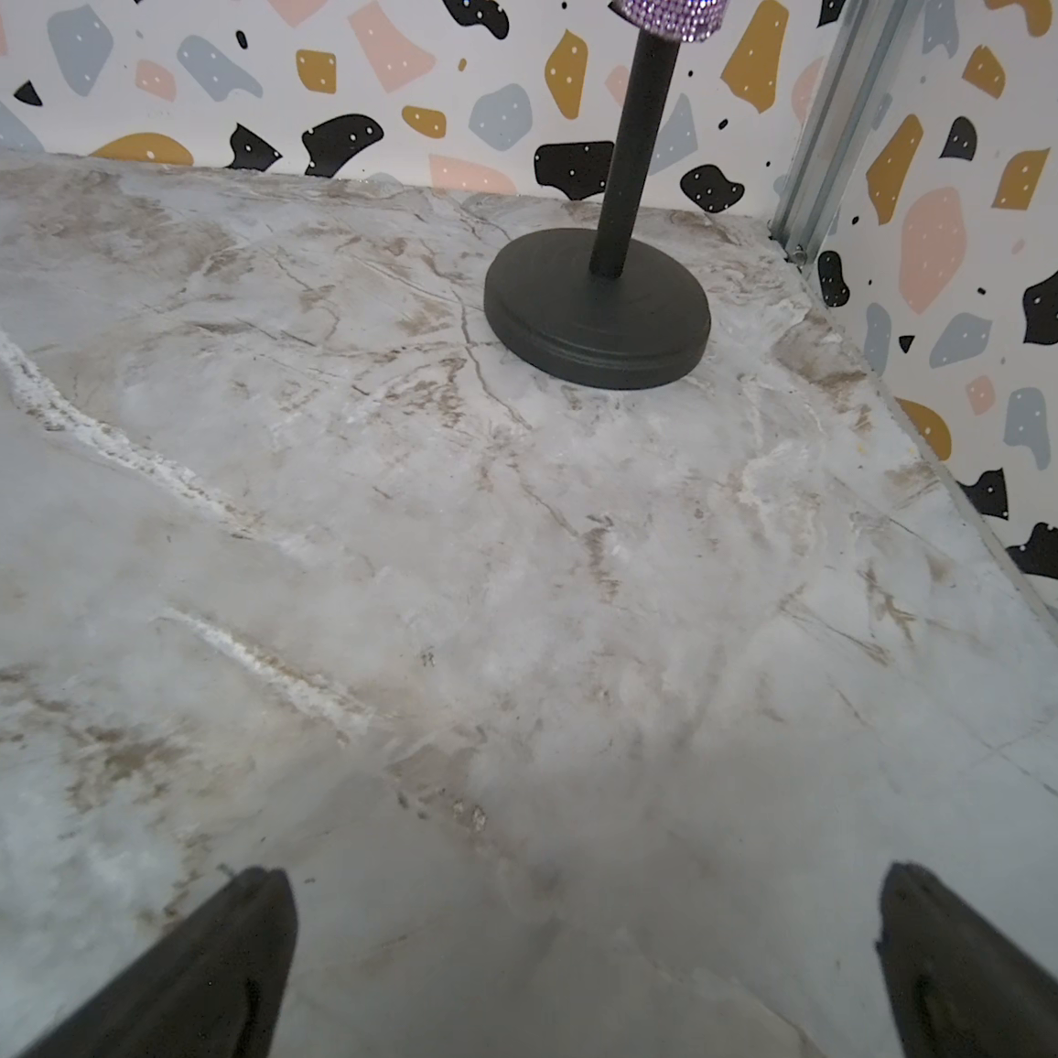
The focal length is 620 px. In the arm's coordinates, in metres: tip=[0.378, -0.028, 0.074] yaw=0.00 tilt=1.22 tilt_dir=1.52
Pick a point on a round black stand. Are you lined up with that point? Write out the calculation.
Round black stand: pixel (609, 322)
Spot straight below the gripper: (552, 981)
Gap right in the image ≈ 0.013 m
Gap up in the image ≈ 0.233 m
Image right, in the arm's axes = (cos(yaw), sin(yaw)) = (cos(0.00), sin(0.00)) = (1.000, 0.000)
Image up, in the arm's axes = (-sin(yaw), cos(yaw)) = (0.000, 1.000)
Move = gap right * image right + gap up * image up = 0.013 * (1.000, 0.000) + 0.233 * (0.000, 1.000) = (0.013, 0.233) m
New position = tip + move = (0.378, -0.028) + (0.013, 0.233) = (0.391, 0.205) m
Distance to move = sqrt(0.013^2 + 0.233^2) = 0.233 m
Lined up (within 0.02 m)? 0.233 >= 0.02, so no
